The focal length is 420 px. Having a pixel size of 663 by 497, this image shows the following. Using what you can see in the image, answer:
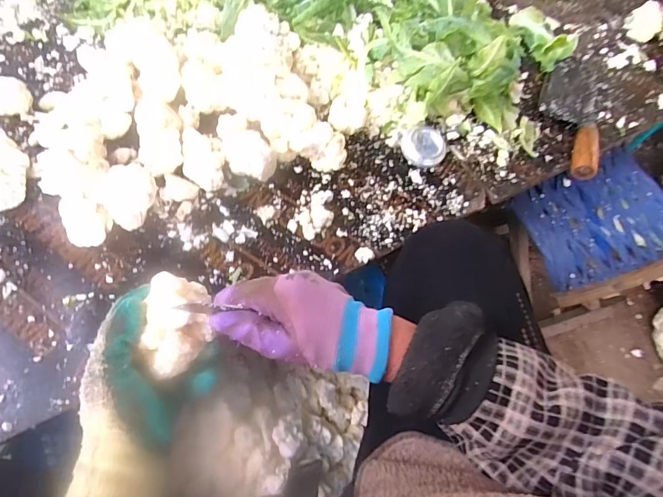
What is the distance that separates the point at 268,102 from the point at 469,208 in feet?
1.046

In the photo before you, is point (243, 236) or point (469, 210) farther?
point (469, 210)

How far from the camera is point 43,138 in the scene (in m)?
0.561

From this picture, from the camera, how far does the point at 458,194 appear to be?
1.956ft

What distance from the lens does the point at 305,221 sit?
0.542 m

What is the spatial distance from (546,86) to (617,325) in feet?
1.767

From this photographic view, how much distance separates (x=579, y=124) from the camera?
69.7 centimetres

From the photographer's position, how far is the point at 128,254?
510mm

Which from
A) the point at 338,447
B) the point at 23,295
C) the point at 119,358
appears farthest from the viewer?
the point at 338,447

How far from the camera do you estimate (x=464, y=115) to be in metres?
0.671

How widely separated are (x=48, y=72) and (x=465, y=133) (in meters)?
0.668

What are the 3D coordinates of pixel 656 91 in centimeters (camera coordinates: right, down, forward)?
(58.0, -28.2, 78.5)

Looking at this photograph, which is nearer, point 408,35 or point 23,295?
point 23,295

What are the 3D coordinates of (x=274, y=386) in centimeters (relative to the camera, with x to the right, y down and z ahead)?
(-9.4, 22.2, 66.5)

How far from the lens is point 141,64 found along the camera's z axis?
619 mm

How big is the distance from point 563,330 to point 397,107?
0.674 meters

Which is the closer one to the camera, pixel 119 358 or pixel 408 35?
pixel 119 358

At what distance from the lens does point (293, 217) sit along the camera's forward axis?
0.552m

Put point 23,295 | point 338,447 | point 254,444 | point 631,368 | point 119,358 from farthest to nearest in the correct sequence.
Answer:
point 631,368 → point 338,447 → point 254,444 → point 23,295 → point 119,358

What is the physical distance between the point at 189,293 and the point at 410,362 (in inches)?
7.57

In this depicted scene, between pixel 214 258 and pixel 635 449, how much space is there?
0.432 meters

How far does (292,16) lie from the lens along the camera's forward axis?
664mm

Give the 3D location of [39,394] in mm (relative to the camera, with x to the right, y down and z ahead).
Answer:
(-317, 159, 431)
